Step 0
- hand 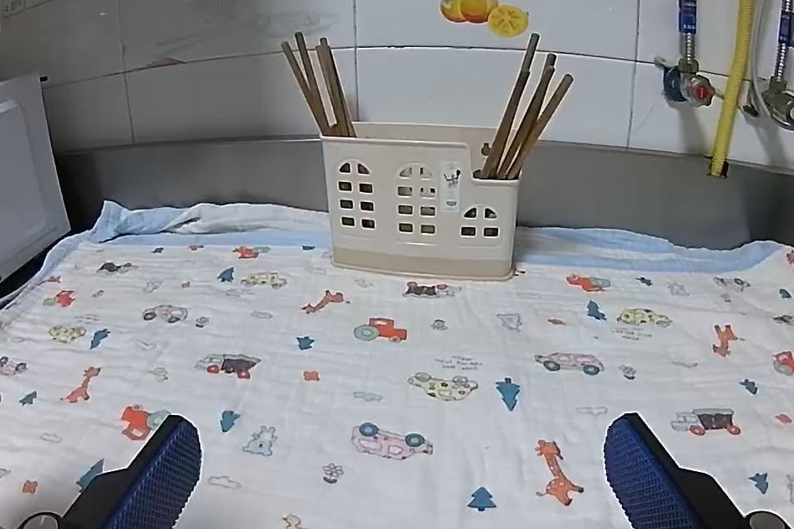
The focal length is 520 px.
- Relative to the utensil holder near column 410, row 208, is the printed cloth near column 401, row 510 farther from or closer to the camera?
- Closer.
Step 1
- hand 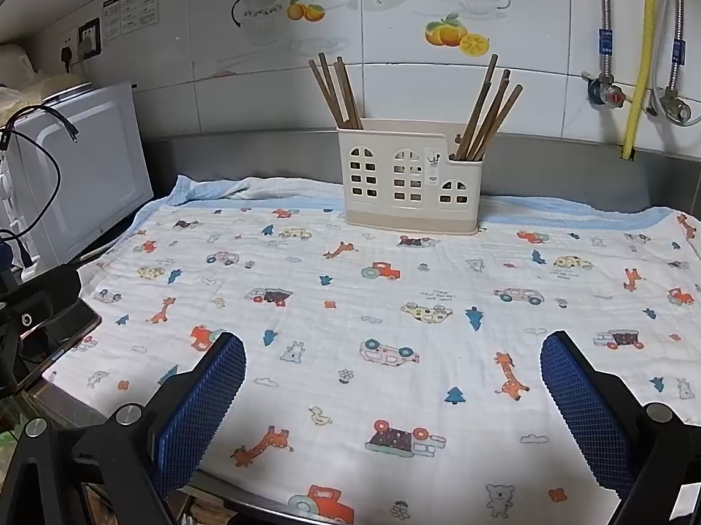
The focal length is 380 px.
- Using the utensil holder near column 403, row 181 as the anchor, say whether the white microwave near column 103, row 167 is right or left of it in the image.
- Left.
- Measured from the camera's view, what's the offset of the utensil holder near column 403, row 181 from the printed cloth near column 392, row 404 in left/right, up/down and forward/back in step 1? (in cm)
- 1.5 cm right, 20.6 cm up, 21.5 cm forward.
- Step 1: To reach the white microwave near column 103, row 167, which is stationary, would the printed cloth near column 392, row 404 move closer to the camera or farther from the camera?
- Farther.
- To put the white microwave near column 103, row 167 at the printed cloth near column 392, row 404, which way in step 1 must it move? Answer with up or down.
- Down.
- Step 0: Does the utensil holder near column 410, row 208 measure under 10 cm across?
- Nope.
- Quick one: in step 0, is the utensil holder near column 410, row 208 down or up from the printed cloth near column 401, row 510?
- Up.
